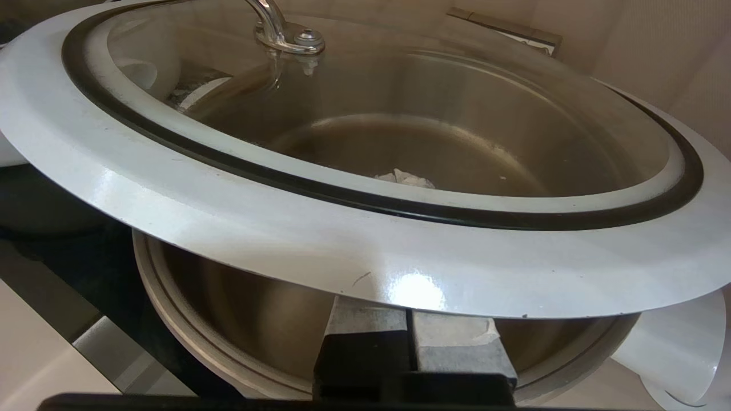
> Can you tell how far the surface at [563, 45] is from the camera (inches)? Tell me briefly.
Around 14 in.
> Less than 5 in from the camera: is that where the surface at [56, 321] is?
No
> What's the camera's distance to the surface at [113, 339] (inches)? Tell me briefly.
11 in, roughly.
